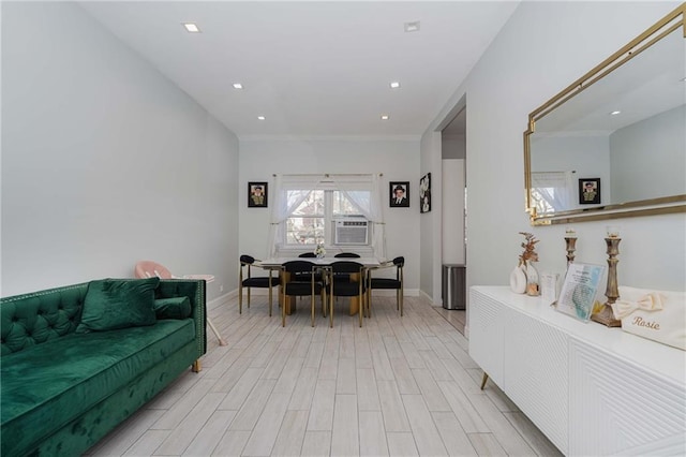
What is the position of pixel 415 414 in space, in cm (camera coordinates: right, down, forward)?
(48, 123, 201)

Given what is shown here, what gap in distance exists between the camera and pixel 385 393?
90.1 inches

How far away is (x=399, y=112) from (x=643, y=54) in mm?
3378

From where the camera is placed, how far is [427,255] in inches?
212

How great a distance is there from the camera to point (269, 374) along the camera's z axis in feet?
8.49

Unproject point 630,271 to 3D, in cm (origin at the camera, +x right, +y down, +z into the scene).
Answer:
(143, 22, 150)

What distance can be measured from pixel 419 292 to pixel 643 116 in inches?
186

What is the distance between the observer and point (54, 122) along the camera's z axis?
2252 millimetres

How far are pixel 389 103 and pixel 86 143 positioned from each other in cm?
348

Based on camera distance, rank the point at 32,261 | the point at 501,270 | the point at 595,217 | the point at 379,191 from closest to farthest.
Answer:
1. the point at 595,217
2. the point at 32,261
3. the point at 501,270
4. the point at 379,191

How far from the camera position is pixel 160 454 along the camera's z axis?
1652 millimetres

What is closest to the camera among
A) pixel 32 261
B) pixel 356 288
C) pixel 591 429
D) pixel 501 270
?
pixel 591 429

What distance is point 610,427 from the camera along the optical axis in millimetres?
1141

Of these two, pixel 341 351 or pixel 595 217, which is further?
pixel 341 351

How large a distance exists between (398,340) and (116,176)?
3315mm

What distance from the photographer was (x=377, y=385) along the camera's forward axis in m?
2.40

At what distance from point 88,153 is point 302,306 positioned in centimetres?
350

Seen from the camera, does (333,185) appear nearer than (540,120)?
No

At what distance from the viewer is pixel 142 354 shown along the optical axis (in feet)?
6.23

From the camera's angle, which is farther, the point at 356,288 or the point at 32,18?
the point at 356,288

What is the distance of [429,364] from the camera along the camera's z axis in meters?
2.79

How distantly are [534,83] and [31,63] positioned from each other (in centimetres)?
359

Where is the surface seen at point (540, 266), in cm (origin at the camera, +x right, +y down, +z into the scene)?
(144, 28, 221)
